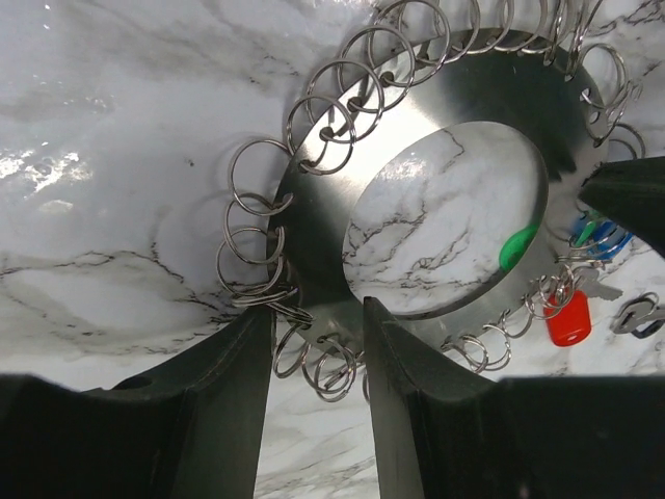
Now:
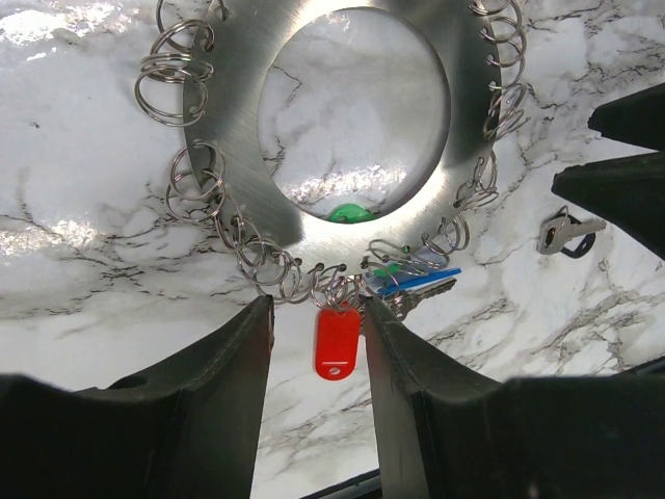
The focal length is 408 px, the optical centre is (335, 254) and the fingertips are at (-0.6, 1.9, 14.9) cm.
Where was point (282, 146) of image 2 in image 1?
[424, 210]
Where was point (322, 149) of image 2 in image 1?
[460, 217]
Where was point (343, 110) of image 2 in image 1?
[492, 182]
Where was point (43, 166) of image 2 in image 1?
[184, 206]
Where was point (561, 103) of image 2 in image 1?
out of view
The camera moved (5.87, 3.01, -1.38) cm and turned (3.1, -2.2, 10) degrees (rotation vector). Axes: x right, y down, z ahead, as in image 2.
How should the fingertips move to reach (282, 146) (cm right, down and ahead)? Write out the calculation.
Same point in image 1: (424, 210)
Lens distortion: small
With the camera's turn undone = (424, 210) rotated by (-3.1, 2.2, -10) degrees = (433, 216)
Parallax in x = 433 - 282 = 151 px
Pixels from centre = 433 - 335 = 98 px
Depth = (focal length * move right - pixels from centre * move ahead) / parallax = (408 * 5.87 - 98 * (-1.38)) / 151 = (2394.96 - (-135.24)) / 151 = 2530.2 / 151 = 16.8 cm
Right of the camera = (x - centre x) * depth / focal length = (282 - 335) * 16.8 / 408 = -2.2 cm
Down from the camera = (y - centre y) * depth / focal length = (146 - 254) * 16.8 / 408 = -4.4 cm
From the fingertips = (right, down, depth) - fingertips = (-2.2, -4.4, 16.8) - (-0.6, 1.9, 14.9) = (-1.6, -6.3, 1.9) cm
Between the fingers? no
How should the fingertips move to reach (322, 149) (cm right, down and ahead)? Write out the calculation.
Same point in image 1: (460, 217)
Lens distortion: small
With the camera's turn undone = (460, 217) rotated by (-3.1, 2.2, -10) degrees = (470, 216)
Parallax in x = 470 - 322 = 148 px
Pixels from centre = 470 - 335 = 135 px
Depth = (focal length * move right - pixels from centre * move ahead) / parallax = (408 * 5.87 - 135 * (-1.38)) / 148 = (2394.96 - (-186.3)) / 148 = 2581.26 / 148 = 17.4 cm
Right of the camera = (x - centre x) * depth / focal length = (322 - 335) * 17.4 / 408 = -0.6 cm
Down from the camera = (y - centre y) * depth / focal length = (149 - 254) * 17.4 / 408 = -4.5 cm
From the fingertips = (right, down, depth) - fingertips = (-0.6, -4.5, 17.4) - (-0.6, 1.9, 14.9) = (0.0, -6.4, 2.5) cm
Between the fingers? no
